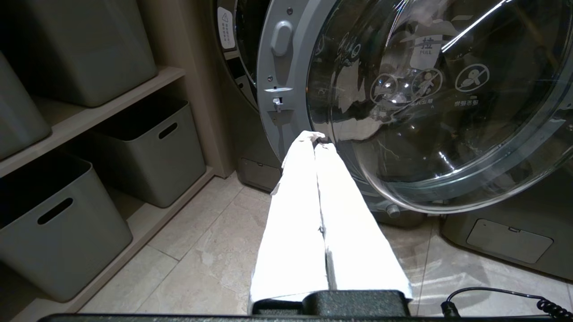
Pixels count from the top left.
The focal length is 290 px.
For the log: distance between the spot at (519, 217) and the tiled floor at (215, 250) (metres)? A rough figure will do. 0.86 m
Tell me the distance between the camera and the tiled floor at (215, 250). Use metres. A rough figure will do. 0.95 m
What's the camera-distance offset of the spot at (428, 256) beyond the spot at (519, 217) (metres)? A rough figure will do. 0.14 m
